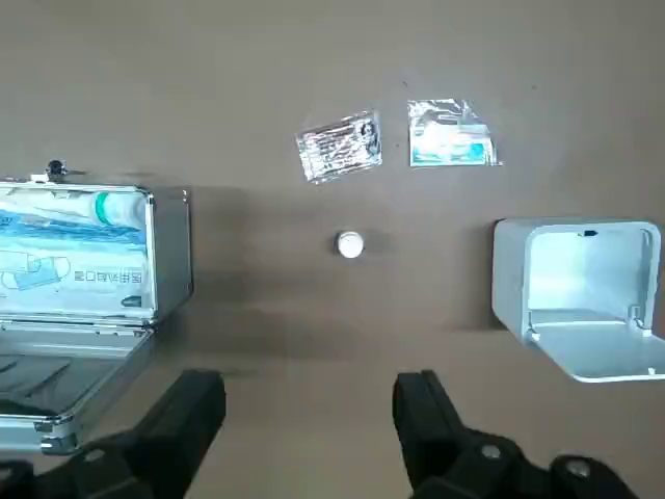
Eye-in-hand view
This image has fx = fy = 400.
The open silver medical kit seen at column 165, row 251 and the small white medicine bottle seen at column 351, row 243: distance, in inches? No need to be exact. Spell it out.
Nine inches
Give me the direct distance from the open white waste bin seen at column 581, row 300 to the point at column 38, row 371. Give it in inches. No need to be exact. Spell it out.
Twenty-seven inches
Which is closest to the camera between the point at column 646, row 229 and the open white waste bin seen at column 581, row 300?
The point at column 646, row 229
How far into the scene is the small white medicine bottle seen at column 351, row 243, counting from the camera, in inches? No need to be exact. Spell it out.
Twenty inches
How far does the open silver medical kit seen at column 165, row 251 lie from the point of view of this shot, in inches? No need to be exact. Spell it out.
Nineteen inches
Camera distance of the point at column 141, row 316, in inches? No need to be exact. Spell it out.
Nineteen inches
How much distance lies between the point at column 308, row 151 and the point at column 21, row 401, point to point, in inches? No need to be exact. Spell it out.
Sixteen inches
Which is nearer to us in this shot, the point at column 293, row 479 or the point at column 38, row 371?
The point at column 38, row 371
